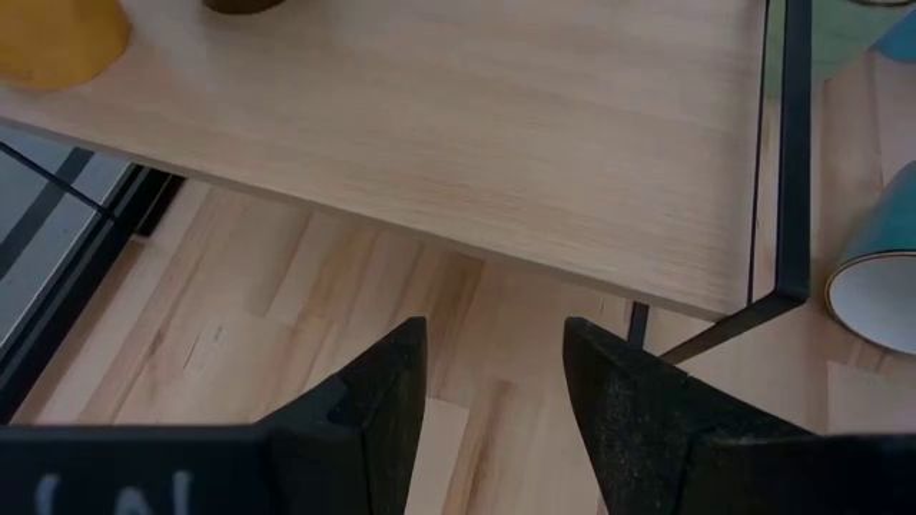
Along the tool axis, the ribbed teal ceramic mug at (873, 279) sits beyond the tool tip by 18 centimetres.
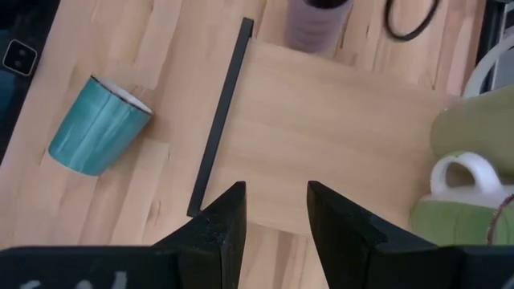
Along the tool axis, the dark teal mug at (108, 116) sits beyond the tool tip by 22 centimetres.
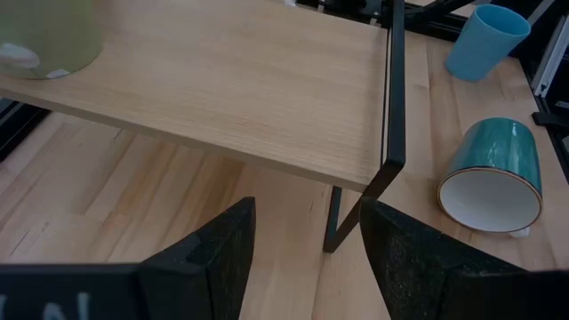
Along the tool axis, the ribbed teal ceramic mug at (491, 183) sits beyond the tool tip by 18 centimetres.
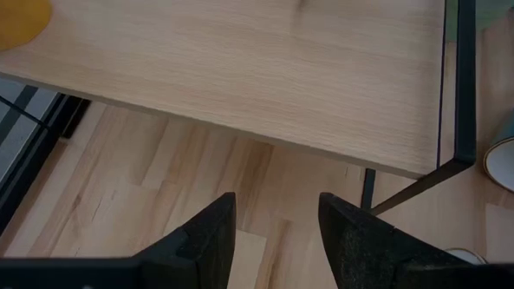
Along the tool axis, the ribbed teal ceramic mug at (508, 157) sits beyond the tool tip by 19 centimetres.
